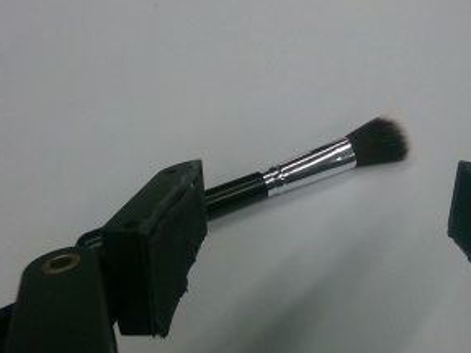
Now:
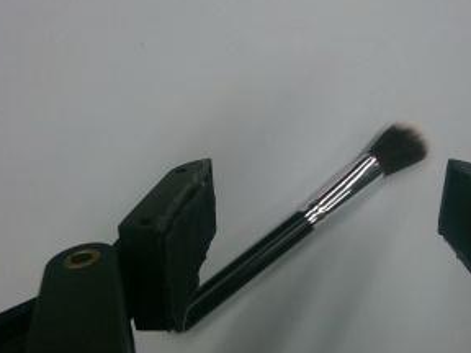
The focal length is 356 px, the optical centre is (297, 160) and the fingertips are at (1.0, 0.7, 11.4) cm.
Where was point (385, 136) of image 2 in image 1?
[365, 126]
